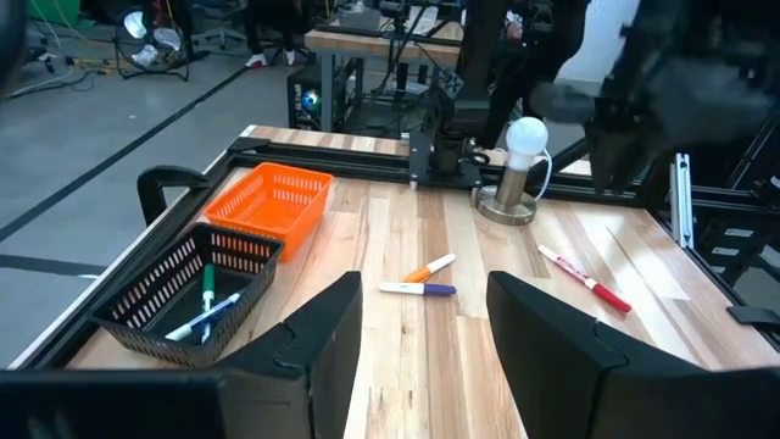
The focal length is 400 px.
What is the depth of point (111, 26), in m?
3.967
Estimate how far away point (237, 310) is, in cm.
36.9
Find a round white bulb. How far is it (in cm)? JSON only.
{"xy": [527, 133], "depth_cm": 55.3}
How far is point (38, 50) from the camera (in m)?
3.430
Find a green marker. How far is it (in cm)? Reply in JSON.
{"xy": [210, 267], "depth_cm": 45.4}
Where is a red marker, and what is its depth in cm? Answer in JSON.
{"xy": [600, 290], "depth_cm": 48.5}
